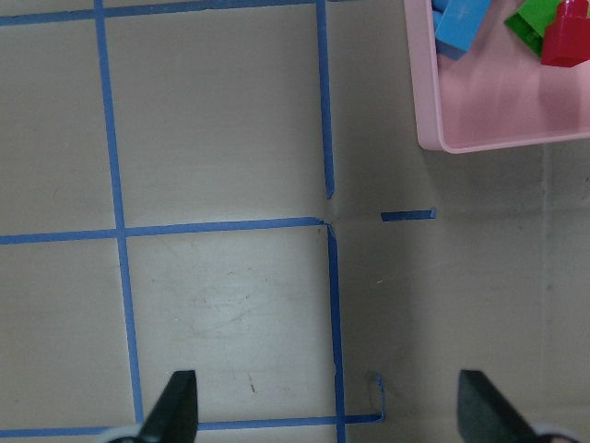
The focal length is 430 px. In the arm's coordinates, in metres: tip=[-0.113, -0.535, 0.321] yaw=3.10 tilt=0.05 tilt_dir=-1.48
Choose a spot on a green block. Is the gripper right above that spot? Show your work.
Green block: at (529, 22)
Going straight down, the gripper lands at: (312, 255)
Gap right in the image ≈ 0.217 m
Gap up in the image ≈ 0.235 m
Image right, in the arm's axes = (cos(yaw), sin(yaw)) = (cos(3.10), sin(3.10)) = (-0.999, 0.042)
Image up, in the arm's axes = (-sin(yaw), cos(yaw)) = (-0.042, -0.999)
Move = gap right × image right + gap up × image up = 0.217 × (-0.999, 0.042) + 0.235 × (-0.042, -0.999) = (-0.227, -0.226) m
New position = tip + move = (-0.113, -0.535) + (-0.227, -0.226) = (-0.340, -0.761) m
Length of the move = √((-0.227)² + (-0.226)²) = 0.320 m
Lined up (within 0.02 m)? 0.320 ≥ 0.02, so no
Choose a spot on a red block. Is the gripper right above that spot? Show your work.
Red block: at (566, 43)
Going straight down, the gripper lands at: (312, 255)
Gap right in the image ≈ 0.238 m
Gap up in the image ≈ 0.205 m
Image right, in the arm's axes = (cos(yaw), sin(yaw)) = (cos(3.10), sin(3.10)) = (-0.999, 0.042)
Image up, in the arm's axes = (-sin(yaw), cos(yaw)) = (-0.042, -0.999)
Move = gap right × image right + gap up × image up = 0.238 × (-0.999, 0.042) + 0.205 × (-0.042, -0.999) = (-0.246, -0.195) m
New position = tip + move = (-0.113, -0.535) + (-0.246, -0.195) = (-0.359, -0.730) m
Length of the move = √((-0.246)² + (-0.195)²) = 0.314 m
Lined up (within 0.02 m)? 0.314 ≥ 0.02, so no
